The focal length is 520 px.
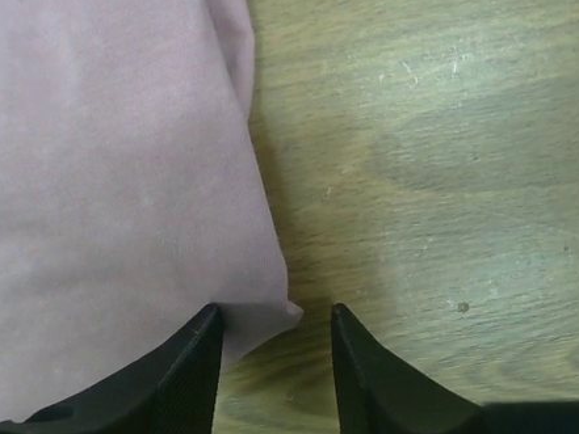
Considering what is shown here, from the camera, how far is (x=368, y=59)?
0.470 feet

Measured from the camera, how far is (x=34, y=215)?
0.506ft

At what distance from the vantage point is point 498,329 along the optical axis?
151 millimetres

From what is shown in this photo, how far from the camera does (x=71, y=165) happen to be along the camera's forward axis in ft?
0.497

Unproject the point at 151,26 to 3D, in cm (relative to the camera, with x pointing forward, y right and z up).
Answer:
(14.5, -3.8, 5.2)

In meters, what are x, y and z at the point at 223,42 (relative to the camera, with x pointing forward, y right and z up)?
(0.145, -0.018, 0.048)

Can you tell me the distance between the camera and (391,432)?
59 millimetres

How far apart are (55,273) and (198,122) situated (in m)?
0.064

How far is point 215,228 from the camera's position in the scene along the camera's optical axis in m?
0.151

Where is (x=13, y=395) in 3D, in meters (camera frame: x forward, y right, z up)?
(0.163, -0.089, -0.058)

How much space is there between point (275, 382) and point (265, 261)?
3.9 cm

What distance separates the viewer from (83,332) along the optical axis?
0.522 ft

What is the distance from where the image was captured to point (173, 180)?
0.151 meters

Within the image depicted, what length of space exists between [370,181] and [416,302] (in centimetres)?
3.8

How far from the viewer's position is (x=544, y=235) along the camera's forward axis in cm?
14.7

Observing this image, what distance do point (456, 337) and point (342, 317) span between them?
4.3 centimetres

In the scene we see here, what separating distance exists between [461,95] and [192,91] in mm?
75
